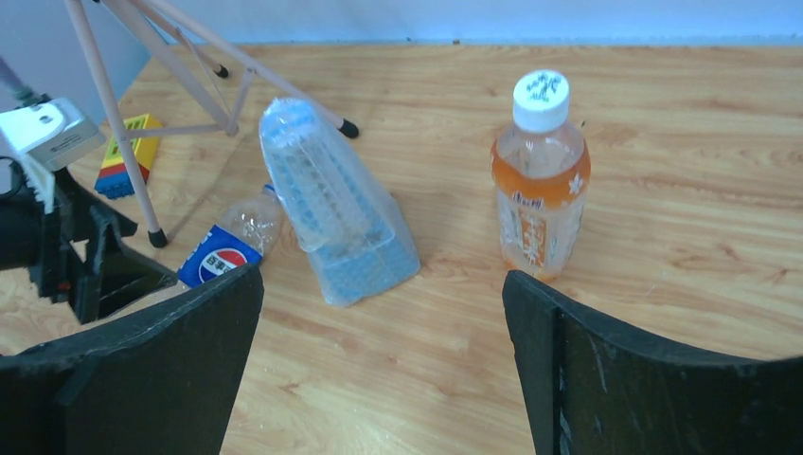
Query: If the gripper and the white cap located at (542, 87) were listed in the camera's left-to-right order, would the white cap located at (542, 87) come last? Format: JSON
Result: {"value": "yes"}
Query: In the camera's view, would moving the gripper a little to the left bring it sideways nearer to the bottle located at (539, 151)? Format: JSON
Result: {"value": "no"}
